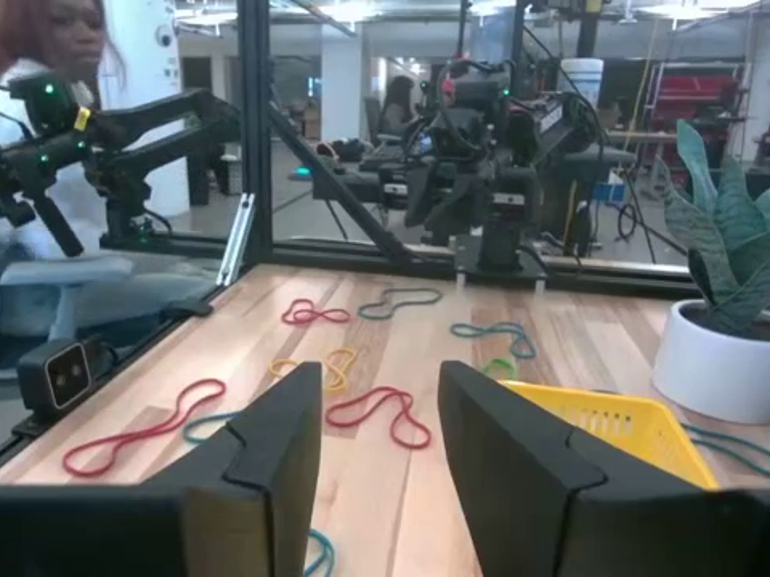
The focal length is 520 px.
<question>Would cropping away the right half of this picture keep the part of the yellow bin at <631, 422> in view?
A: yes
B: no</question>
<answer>B</answer>
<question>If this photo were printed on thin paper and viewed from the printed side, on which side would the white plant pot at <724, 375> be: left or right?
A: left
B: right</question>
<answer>B</answer>
